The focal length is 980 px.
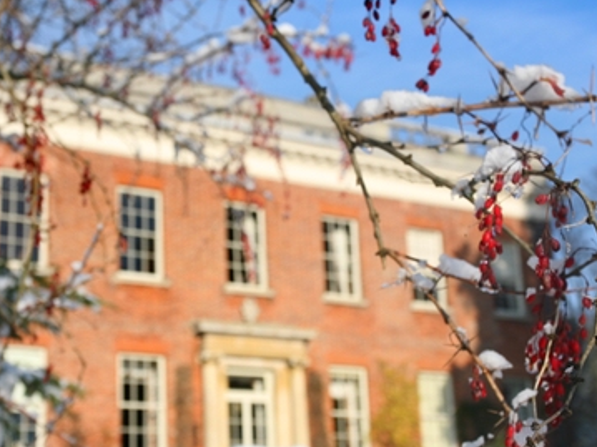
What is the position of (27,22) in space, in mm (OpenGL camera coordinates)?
(-1948, 1447, -7155)

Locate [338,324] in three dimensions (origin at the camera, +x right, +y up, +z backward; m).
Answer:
(0.80, -2.04, -19.60)

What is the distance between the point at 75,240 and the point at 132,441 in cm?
358

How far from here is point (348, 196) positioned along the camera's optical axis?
781 inches

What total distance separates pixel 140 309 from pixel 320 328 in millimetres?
3787

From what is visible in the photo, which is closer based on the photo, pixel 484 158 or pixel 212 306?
pixel 484 158

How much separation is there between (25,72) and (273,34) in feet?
11.1

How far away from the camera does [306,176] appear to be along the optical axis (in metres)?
20.0

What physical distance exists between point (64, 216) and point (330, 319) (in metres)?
5.75

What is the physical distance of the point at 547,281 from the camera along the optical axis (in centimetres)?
235

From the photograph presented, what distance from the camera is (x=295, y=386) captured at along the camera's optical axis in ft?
60.3

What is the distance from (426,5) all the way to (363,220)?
688 inches

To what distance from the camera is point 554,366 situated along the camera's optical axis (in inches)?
93.0

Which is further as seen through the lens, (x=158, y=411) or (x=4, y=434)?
(x=158, y=411)

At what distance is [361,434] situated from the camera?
62.9 feet

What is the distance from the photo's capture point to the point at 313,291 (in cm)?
1945

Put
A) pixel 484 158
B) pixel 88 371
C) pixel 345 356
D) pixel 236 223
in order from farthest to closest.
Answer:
1. pixel 345 356
2. pixel 88 371
3. pixel 236 223
4. pixel 484 158

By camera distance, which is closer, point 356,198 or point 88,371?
point 88,371

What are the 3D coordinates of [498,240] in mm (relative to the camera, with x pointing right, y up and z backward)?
(493, -41, -2393)

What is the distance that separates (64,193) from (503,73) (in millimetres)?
15113

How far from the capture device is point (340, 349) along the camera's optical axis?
19464 mm

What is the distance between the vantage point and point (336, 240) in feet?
66.3

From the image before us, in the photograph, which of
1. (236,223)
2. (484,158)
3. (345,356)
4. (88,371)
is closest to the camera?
(484,158)
